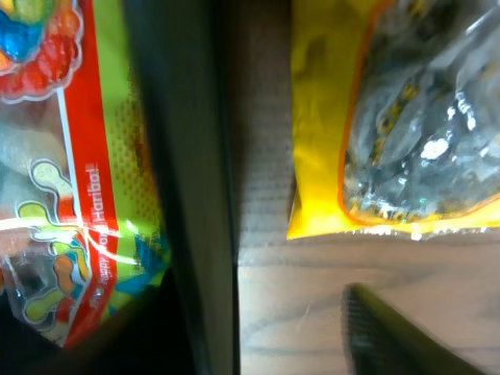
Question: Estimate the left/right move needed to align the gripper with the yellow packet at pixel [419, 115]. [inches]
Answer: 1.7 to the right

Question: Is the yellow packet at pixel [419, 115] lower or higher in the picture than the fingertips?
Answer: Higher

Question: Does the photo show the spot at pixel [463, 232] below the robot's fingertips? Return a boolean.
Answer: False

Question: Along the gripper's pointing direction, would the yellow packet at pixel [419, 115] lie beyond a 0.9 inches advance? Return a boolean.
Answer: False

